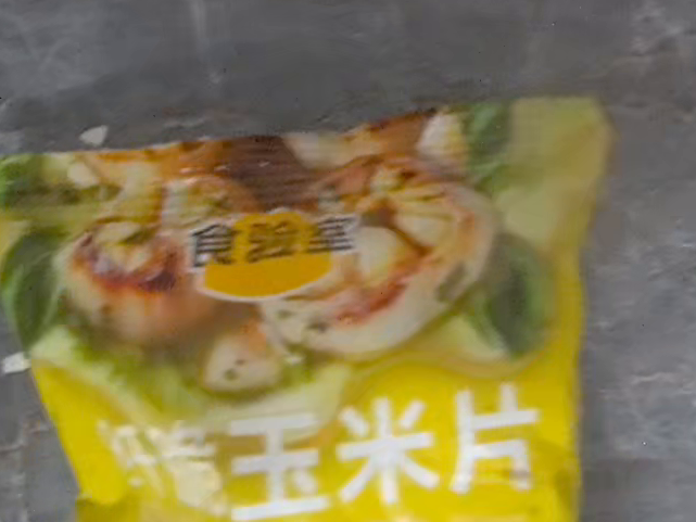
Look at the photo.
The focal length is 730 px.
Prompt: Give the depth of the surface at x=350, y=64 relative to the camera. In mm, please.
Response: 166 mm

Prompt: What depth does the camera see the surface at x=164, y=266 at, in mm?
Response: 142 mm

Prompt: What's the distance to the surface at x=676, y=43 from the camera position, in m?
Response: 0.159 m

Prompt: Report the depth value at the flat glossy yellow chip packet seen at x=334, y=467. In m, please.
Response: 0.129 m

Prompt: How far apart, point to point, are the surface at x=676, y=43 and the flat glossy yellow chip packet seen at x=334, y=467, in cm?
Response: 11.5 cm

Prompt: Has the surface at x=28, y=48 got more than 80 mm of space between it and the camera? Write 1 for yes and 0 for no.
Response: 1

